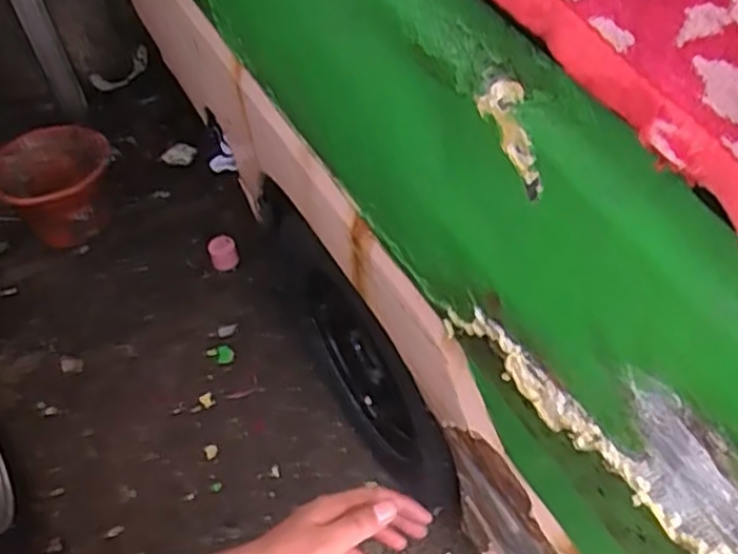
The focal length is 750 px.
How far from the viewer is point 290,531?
1.603 ft

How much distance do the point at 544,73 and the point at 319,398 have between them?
110.1 centimetres

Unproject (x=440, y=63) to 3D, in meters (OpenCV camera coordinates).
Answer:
(0.051, -0.150, 0.532)

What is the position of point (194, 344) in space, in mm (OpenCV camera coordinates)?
(-364, 142, 1552)

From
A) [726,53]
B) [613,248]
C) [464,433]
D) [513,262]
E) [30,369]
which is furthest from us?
[30,369]

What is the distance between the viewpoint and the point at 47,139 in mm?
1698

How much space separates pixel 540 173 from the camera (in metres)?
0.484

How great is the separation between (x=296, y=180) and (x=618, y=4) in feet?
2.529

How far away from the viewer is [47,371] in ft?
5.059

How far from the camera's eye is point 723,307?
40.0 cm

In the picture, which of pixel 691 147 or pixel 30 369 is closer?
pixel 691 147

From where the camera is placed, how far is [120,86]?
1.886 m

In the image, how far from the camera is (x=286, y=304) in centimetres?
159.6

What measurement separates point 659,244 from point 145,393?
49.19 inches

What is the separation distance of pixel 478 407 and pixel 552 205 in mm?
346

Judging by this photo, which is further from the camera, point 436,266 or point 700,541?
point 436,266

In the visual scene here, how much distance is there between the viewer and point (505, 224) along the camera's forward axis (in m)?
0.543

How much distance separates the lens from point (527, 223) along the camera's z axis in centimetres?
51.5

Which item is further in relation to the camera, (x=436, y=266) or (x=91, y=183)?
(x=91, y=183)

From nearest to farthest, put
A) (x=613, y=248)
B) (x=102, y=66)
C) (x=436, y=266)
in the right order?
(x=613, y=248)
(x=436, y=266)
(x=102, y=66)

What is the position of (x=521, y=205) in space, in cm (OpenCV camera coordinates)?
(10.4, -4.8, 51.1)

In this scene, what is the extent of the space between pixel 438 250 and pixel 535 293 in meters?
0.140

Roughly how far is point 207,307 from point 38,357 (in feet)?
1.204
